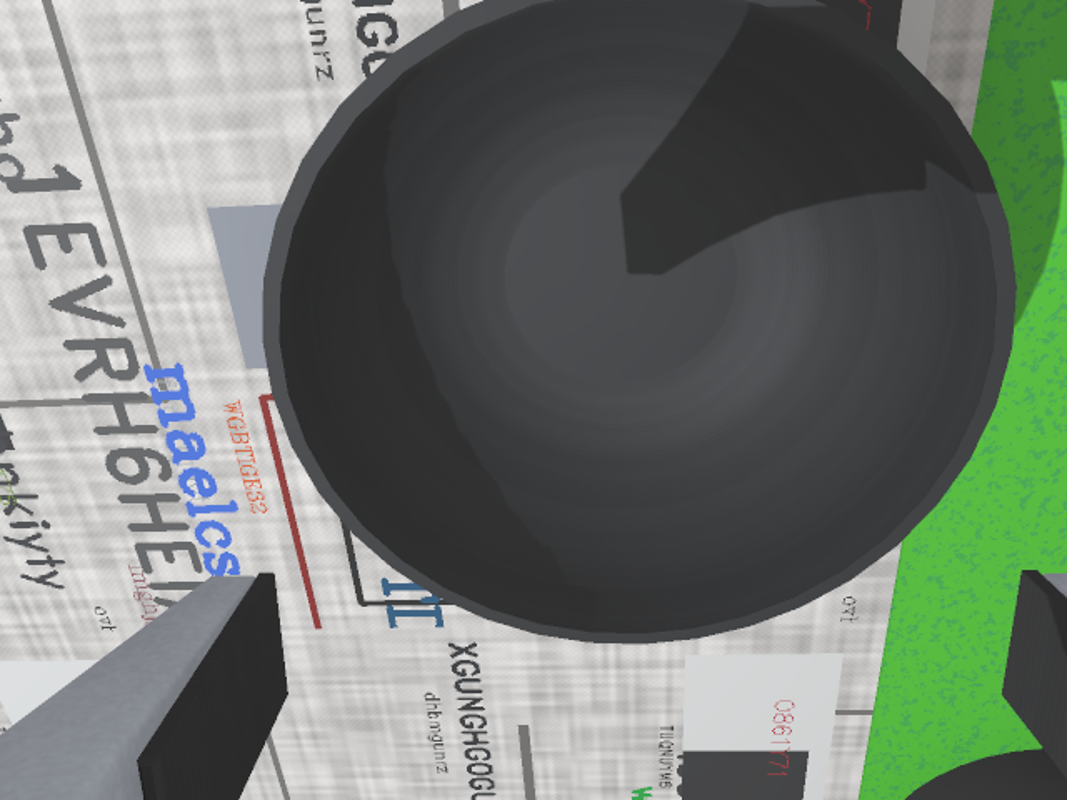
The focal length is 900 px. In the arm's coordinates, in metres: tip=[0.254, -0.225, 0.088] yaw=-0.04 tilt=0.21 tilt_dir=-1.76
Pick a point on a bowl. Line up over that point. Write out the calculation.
Bowl: at (639, 310)
Where the gripper would land: (617, 303)
Error right in the picture ≈ 0.005 m
Error up in the picture ≈ -0.002 m
Picture right, in the arm's axes = (cos(yaw), sin(yaw)) = (cos(-0.04), sin(-0.04)) = (0.999, -0.040)
Picture up, in the arm's axes = (-sin(yaw), cos(yaw)) = (0.040, 0.999)
Move = error right · picture right + error up · picture up = 0.005 · (0.999, -0.040) + (-0.002) · (0.040, 0.999) = (0.005, -0.002) m
Goal = tip + move = (0.254, -0.225) + (0.005, -0.002) = (0.259, -0.227) m
Length of the move = √(0.005² + (-0.002)²) = 0.005 m
Lined up already (within 0.02 m)? 0.005 < 0.02, so yes
